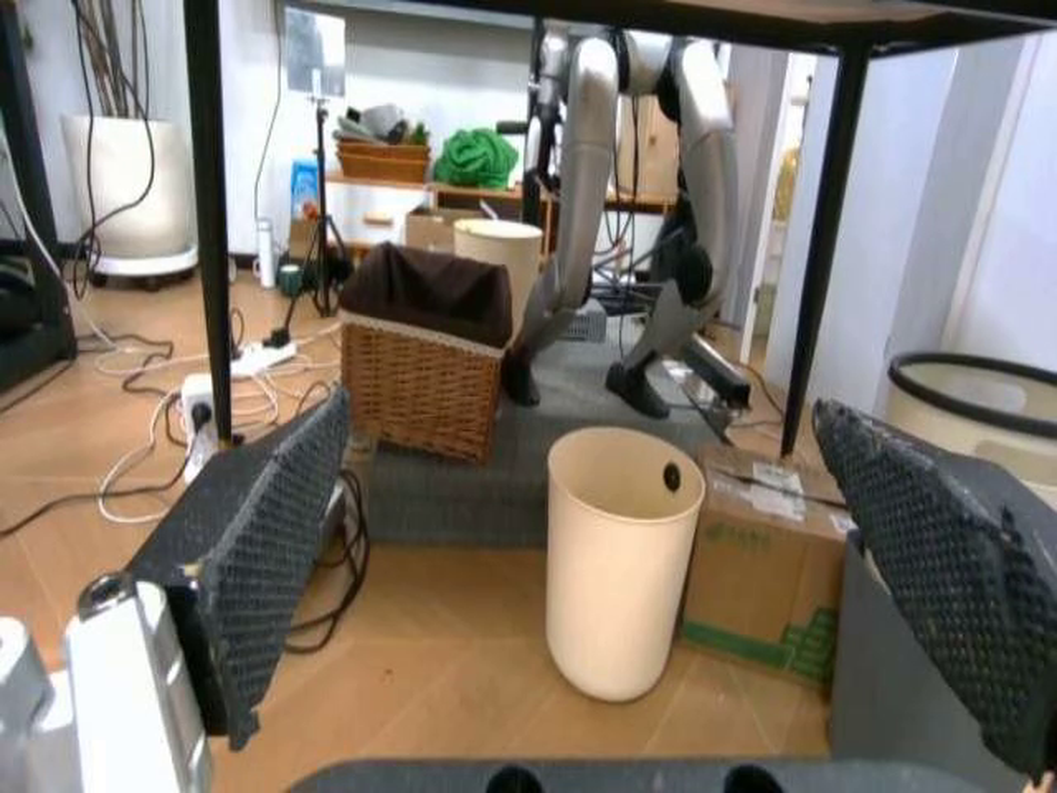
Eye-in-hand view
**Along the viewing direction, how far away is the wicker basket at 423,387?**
approx. 1.009 metres

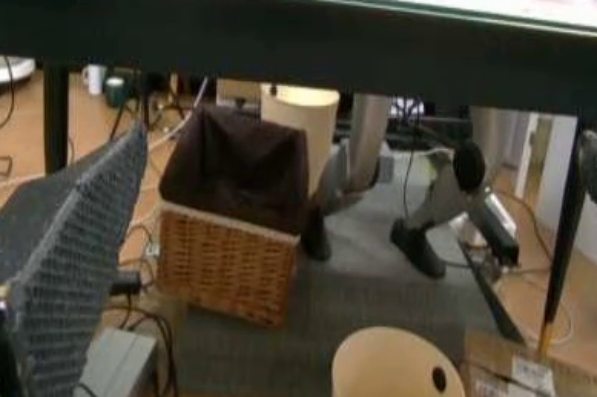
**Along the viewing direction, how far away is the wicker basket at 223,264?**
approx. 1.087 metres

